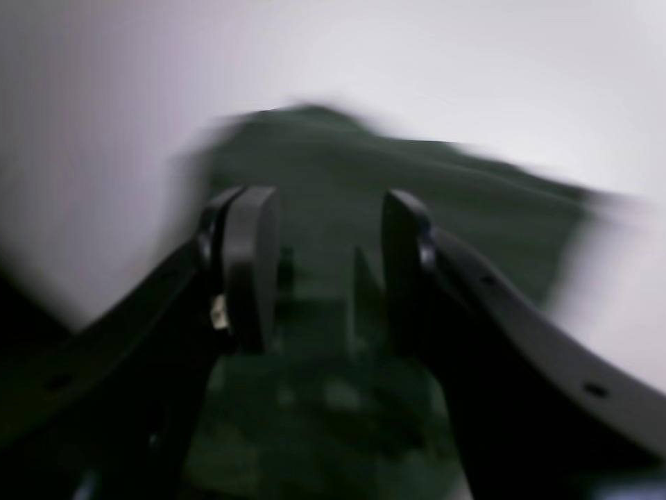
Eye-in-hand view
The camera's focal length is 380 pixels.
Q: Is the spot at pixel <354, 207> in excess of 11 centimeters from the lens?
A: Yep
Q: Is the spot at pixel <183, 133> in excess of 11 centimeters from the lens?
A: Yep
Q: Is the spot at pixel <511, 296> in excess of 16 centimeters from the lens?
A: Nope
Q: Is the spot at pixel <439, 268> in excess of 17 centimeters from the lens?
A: Nope
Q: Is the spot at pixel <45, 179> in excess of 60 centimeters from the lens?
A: Nope
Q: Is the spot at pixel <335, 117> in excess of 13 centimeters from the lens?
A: Yep
